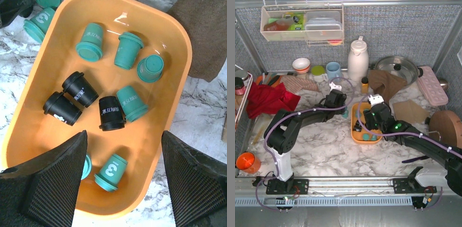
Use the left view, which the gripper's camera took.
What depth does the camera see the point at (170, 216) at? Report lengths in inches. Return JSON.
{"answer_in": 10.4}
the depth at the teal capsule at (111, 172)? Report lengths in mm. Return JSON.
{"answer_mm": 235}
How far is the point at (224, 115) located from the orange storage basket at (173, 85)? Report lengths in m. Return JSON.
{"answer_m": 0.114}
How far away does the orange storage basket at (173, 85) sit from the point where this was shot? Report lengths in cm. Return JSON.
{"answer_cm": 22.3}
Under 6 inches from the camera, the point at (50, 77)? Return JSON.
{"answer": false}
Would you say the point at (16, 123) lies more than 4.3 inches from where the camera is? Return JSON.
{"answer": true}
